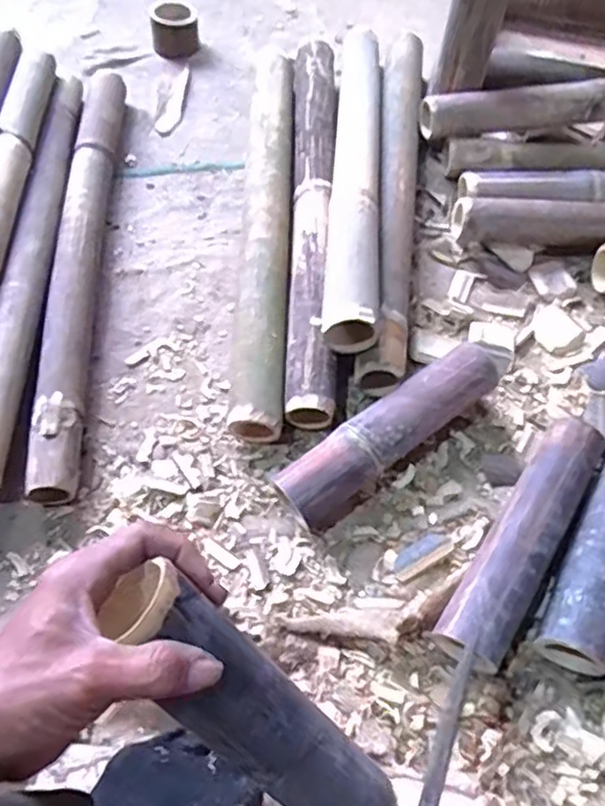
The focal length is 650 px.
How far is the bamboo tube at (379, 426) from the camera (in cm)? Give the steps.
Edge pixels: (293, 508), (501, 349)
Physical size: about 26.8 cm
Size in pixels = sqrt((501 - 293)^2 + (508 - 349)^2) = 262 px
Depth = focal length * physical size / size in pixels = 650 * 26.8 / 262 = 66.5 cm
